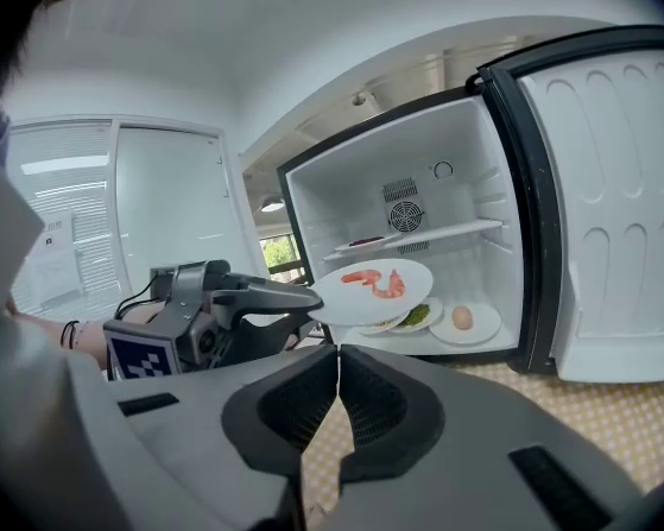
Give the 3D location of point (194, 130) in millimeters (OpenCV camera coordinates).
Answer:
(-1358, -1303, 1237)

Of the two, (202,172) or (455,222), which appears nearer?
(455,222)

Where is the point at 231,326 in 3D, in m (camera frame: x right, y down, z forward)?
(-0.085, 0.051, 0.137)

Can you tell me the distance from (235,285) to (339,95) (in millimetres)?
1884

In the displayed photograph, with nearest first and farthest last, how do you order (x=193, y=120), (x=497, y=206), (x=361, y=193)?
(x=497, y=206), (x=361, y=193), (x=193, y=120)

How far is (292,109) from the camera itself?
50.78 inches

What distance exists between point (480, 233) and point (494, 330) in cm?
23.7

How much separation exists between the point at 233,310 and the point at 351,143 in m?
0.339

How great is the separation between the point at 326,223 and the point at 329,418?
17.39 inches

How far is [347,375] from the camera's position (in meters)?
0.094

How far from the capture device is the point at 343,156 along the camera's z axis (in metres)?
0.346

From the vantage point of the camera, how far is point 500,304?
11.55 inches

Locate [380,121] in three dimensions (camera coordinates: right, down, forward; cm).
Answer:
(8.6, -25.8, 26.2)

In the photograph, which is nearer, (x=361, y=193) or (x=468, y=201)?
(x=468, y=201)

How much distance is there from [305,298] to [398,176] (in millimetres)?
446

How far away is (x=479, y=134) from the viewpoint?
211 millimetres

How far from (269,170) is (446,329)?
447.3cm

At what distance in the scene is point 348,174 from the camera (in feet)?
1.440

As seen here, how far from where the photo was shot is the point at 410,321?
1.282 ft

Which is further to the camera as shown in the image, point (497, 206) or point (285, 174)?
point (285, 174)

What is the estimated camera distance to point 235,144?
1.621m

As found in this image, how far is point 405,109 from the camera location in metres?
0.235

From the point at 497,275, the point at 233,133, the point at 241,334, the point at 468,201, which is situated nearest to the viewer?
the point at 241,334
